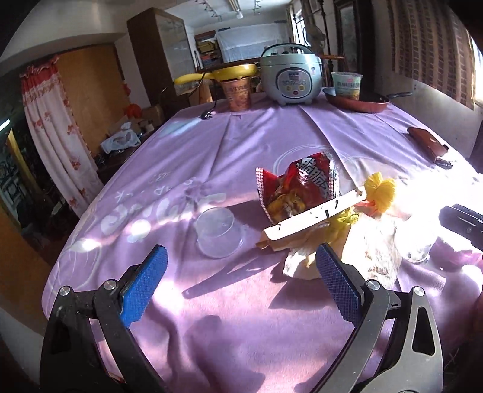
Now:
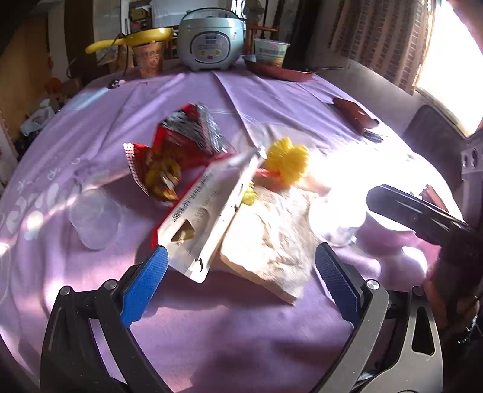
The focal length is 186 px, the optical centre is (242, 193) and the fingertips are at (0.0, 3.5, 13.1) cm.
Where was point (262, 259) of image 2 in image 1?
[364, 267]
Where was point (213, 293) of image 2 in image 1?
[324, 296]
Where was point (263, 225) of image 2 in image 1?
[366, 241]
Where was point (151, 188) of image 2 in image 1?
[272, 214]
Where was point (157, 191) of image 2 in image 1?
[278, 218]
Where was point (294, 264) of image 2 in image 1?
[384, 274]
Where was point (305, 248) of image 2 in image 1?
[392, 262]
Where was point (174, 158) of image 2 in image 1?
[299, 196]
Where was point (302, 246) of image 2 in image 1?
[390, 260]
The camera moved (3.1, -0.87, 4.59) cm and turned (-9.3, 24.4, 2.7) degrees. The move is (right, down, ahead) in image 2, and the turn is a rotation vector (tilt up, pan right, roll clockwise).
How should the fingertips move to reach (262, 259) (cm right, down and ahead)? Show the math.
Same point in image 1: (364, 267)
Lens distortion: too large to triangulate
Depth by eye ≈ 11.7 cm
Right of the camera ≈ 1.3 cm
Down from the camera ≈ 4.4 cm
Offset = (right, down, depth) - fingertips = (1.3, 4.4, 11.7) - (0.0, 3.5, 13.1) = (1.3, 0.9, -1.4) cm
If I closed now, would that point be between the fingertips? yes
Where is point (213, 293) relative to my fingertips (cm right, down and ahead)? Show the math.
Same point in image 1: (324, 296)
Lens distortion: too large to triangulate
Depth by eye ≈ 12.2 cm
Right of the camera ≈ -2.1 cm
Down from the camera ≈ 7.4 cm
Offset = (right, down, depth) - fingertips = (-2.1, 7.4, 12.2) - (0.0, 3.5, 13.1) = (-2.1, 3.9, -0.9) cm
If I closed now, would that point be between the fingertips? no
